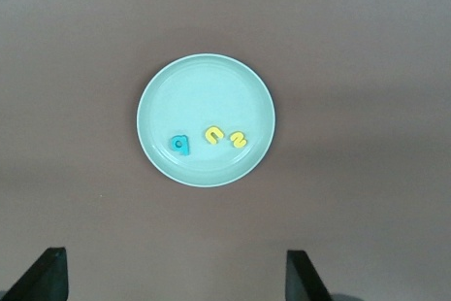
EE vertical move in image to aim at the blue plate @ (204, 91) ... up
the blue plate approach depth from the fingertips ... 15.5 in
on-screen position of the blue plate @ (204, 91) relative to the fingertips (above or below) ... above
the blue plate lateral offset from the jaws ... right: 0.5 in
